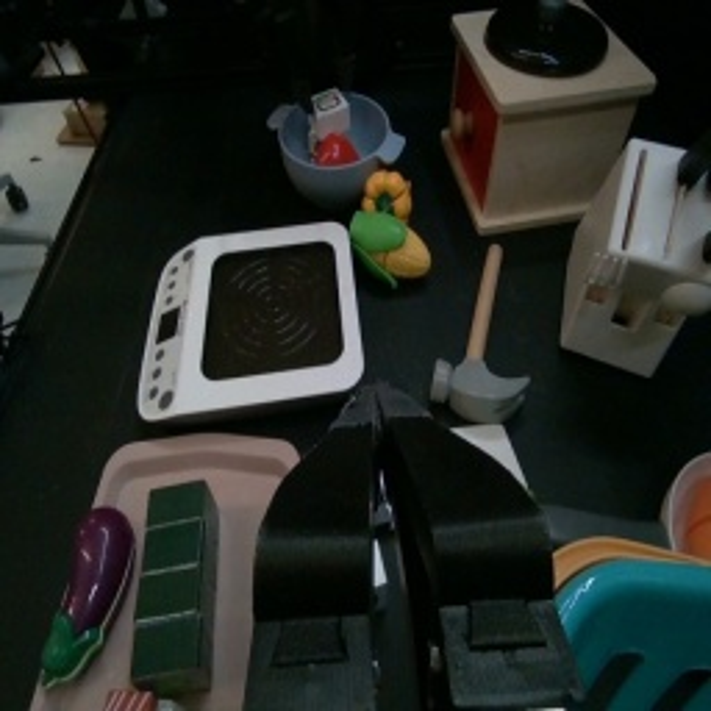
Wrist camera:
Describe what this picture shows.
A black gripper reaches over a dark surface holding toy food, a toy hammer, a white toy cooktop, a pink tray, a bowl and wooden boxes.
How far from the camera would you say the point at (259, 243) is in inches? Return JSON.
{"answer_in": 16.1}
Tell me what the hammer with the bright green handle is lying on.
The hammer's handle is light wood-coloured, not green; it's on a dark surface.
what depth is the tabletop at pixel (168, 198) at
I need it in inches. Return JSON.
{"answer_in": 19.8}
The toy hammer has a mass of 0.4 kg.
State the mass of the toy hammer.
The toy hammer has a mass of 0.4 kg.
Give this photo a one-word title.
Playthings
